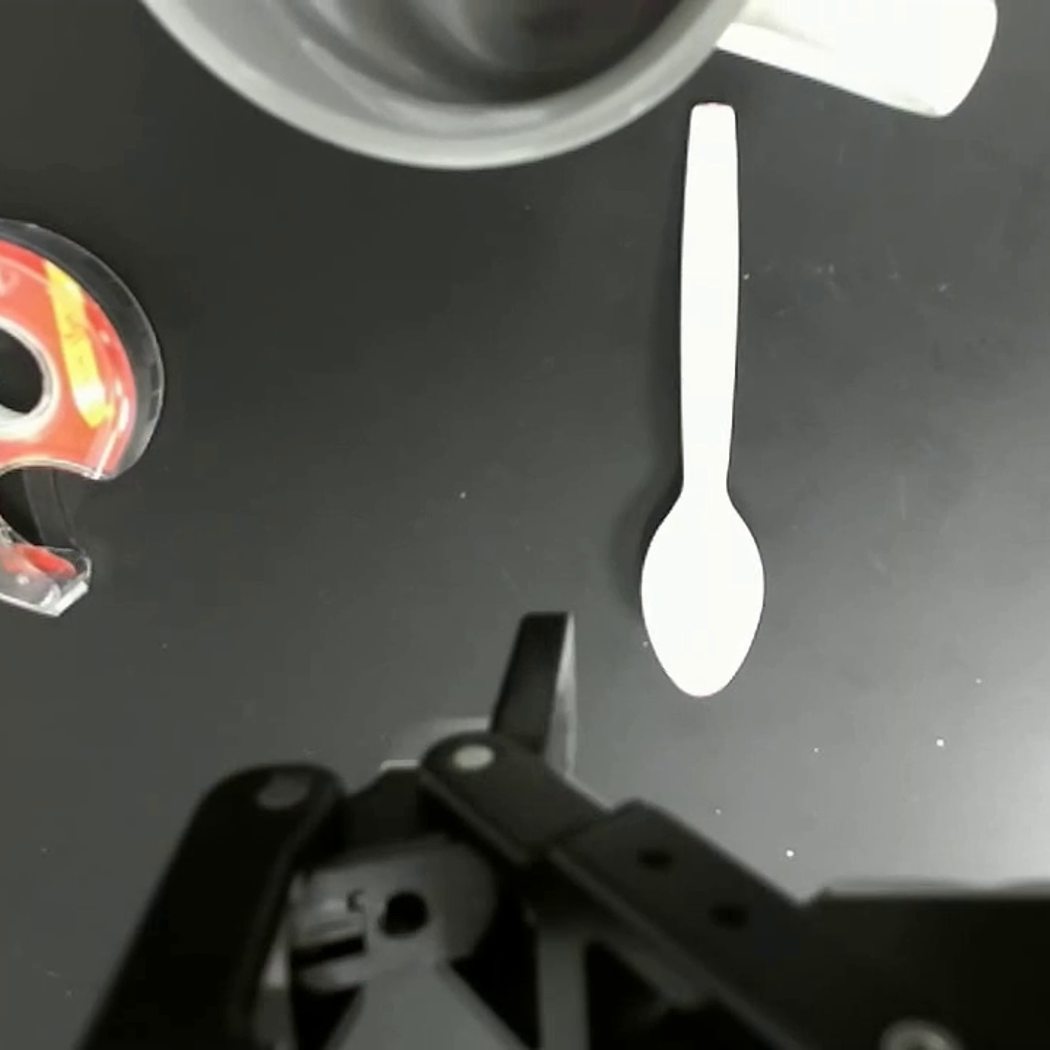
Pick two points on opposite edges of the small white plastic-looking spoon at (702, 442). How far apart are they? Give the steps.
True span ≈ 15.1 cm
Edges: (702, 105), (702, 696)
Span in the image = 696 - 105 = 591 px
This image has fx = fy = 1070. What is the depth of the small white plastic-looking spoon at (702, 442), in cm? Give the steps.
Distance = focal length * true span / span in the image = 1070 * 15.1 / 591 = 27.3 cm
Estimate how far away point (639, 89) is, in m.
0.126
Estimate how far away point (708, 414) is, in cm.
26.7
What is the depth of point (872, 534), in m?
0.283
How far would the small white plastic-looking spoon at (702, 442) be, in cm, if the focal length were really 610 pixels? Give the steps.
Distance = focal length * true span / span in the image = 610 * 15.1 / 591 = 15.6 cm
